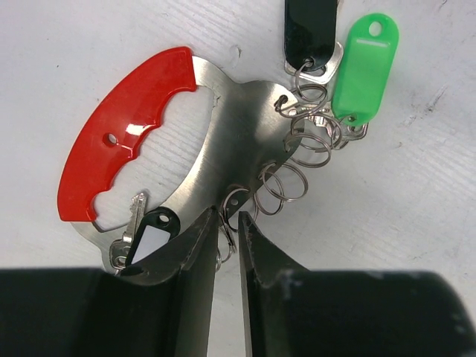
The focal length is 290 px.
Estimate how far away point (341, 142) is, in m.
0.148
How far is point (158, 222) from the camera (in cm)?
16.7
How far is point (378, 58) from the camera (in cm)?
13.1
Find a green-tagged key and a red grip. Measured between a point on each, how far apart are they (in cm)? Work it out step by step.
Green-tagged key: at (372, 40), depth ~ 13.0 cm
Red grip: at (131, 111), depth ~ 14.5 cm
Gap across the image ~ 11.7 cm
Depth gap = 14.5 - 13.0 = 1.5 cm
Distance = sqrt(gap across the image**2 + depth gap**2) = sqrt(11.7**2 + 1.5**2) = 11.8 cm
